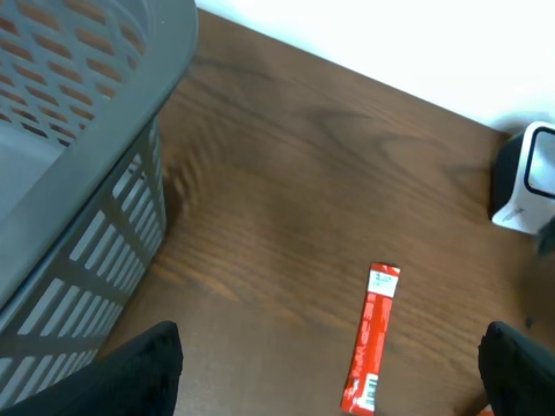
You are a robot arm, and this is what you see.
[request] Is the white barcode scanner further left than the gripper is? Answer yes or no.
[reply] No.
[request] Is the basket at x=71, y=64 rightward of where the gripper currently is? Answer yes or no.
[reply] No.
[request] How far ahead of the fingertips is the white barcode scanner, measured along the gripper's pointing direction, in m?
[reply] 0.360m more.
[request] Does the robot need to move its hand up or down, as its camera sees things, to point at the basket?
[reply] Camera frame says up.
